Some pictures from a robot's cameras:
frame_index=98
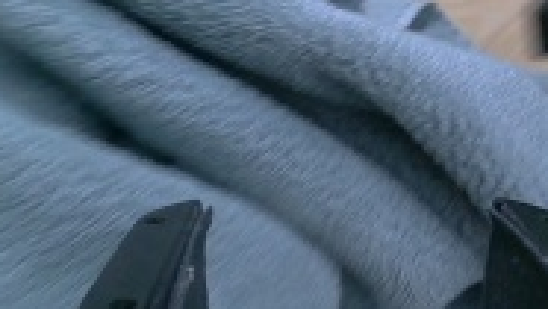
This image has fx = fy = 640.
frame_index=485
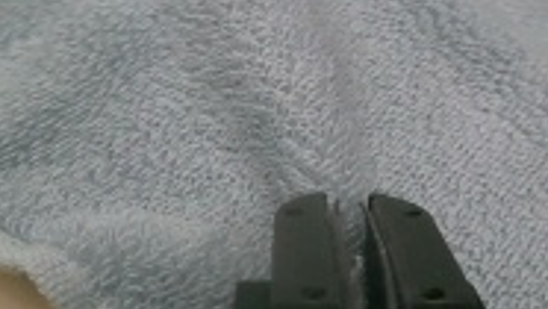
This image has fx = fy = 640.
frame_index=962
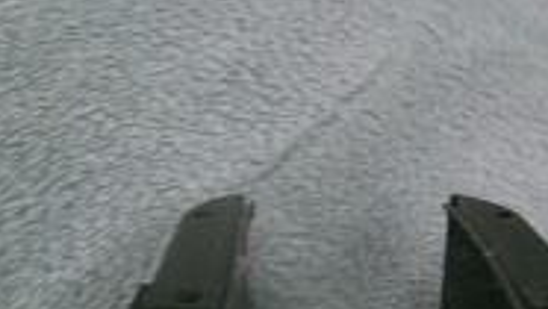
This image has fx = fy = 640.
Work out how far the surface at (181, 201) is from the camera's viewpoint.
4.8in.
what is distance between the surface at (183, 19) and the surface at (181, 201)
2.2in.
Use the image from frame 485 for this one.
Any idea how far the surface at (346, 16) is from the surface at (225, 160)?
2.4in.
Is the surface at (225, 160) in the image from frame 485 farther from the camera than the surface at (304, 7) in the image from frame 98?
No.
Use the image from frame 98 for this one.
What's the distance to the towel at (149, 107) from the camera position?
7.0in.
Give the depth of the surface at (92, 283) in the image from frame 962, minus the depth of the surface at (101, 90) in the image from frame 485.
-2.1in.
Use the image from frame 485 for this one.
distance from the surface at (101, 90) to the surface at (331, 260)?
3.5in.
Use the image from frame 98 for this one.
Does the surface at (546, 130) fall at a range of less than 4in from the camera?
No.
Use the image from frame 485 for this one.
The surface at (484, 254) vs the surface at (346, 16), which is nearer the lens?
The surface at (484, 254).
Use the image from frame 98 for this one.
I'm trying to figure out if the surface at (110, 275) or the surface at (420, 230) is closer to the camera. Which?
The surface at (110, 275).
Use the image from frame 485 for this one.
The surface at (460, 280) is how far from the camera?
3.2in.
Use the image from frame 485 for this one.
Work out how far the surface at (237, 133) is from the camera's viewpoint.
5.7in.
